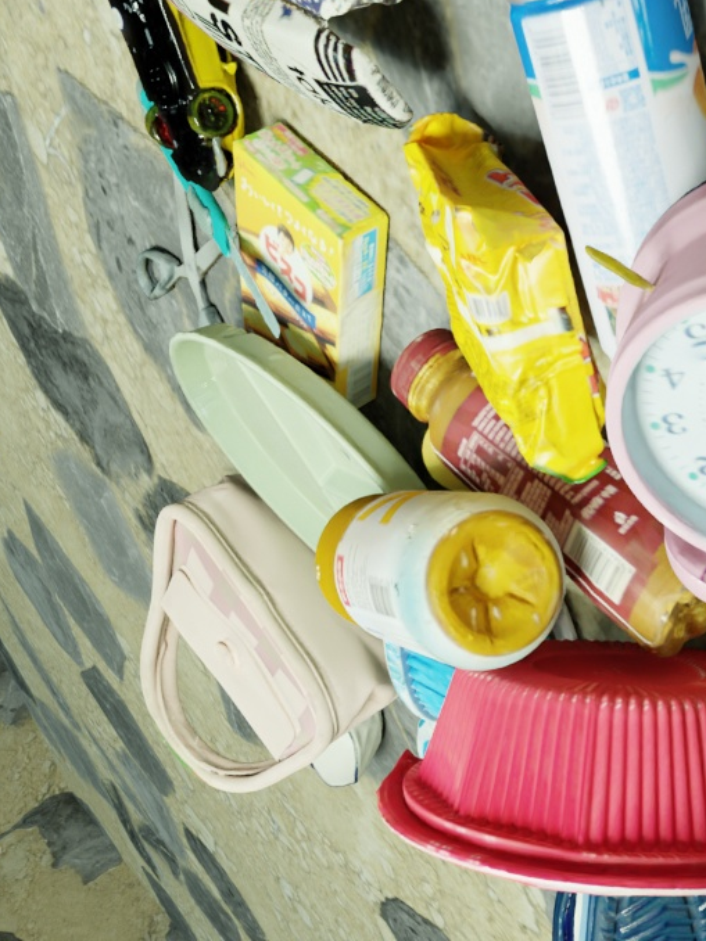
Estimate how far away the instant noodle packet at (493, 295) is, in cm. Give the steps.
Opposite edges: (460, 116), (567, 481)
Physical size ≈ 14.2 cm
Size in the image = √((567 − 460)² + (481 − 116)²) = 380 px
Focal length ≈ 1270 px
Distance from the camera = focal length × physical size ÷ size in the image = 1270 × 14.2 ÷ 380 = 47.5 cm
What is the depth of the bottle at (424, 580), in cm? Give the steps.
Opposite edges: (317, 576), (564, 576)
Physical size ≈ 10.7 cm
Size in the image = 564 − 317 = 247 px
Distance from the camera = focal length × physical size ÷ size in the image = 1270 × 10.7 ÷ 247 = 55.0 cm
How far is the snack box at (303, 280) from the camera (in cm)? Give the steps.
Opposite edges: (258, 130), (374, 397)
Physical size ≈ 15.1 cm
Size in the image = √((374 − 258)² + (397 − 130)²) = 291 px
Distance from the camera = focal length × physical size ÷ size in the image = 1270 × 15.1 ÷ 291 = 65.9 cm
